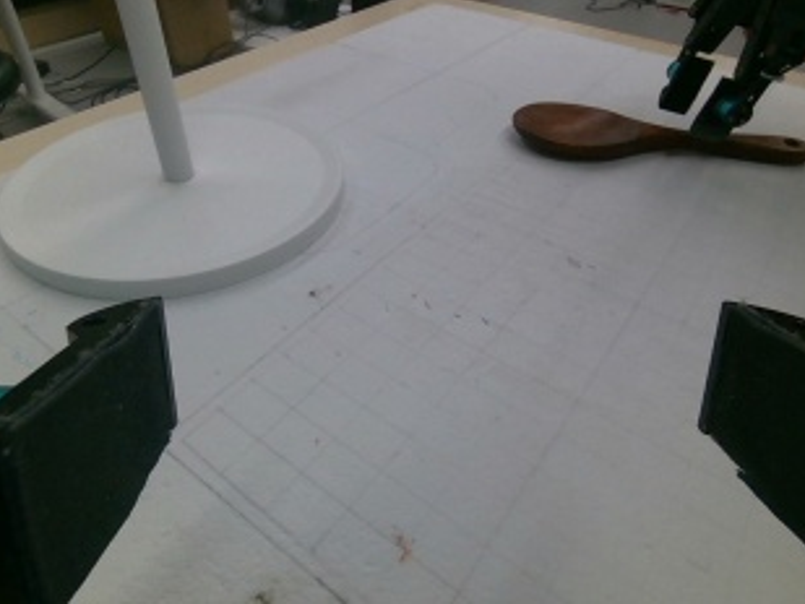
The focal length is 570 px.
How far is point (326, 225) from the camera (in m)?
0.334
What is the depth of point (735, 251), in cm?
33.0
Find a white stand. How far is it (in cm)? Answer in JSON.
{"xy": [121, 227], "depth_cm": 31.7}
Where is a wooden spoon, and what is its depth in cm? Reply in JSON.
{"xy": [574, 131], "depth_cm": 40.9}
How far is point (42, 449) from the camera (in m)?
0.060
